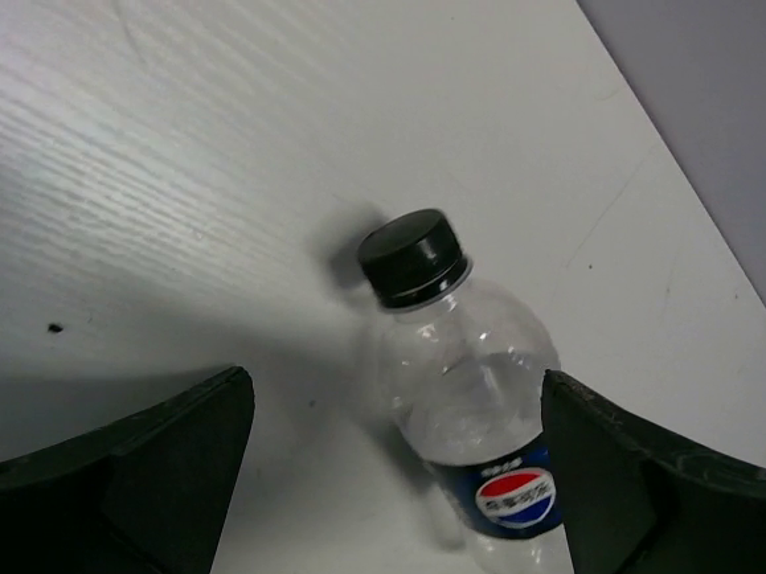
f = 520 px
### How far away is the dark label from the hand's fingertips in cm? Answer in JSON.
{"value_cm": 4.9}

